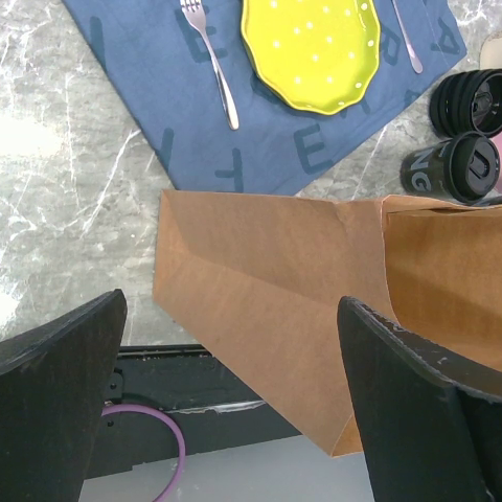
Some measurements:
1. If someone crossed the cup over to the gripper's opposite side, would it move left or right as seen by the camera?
left
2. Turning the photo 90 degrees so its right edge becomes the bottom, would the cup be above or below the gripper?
below
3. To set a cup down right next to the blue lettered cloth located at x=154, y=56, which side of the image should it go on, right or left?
left
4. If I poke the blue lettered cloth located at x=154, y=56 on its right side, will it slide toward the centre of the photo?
no
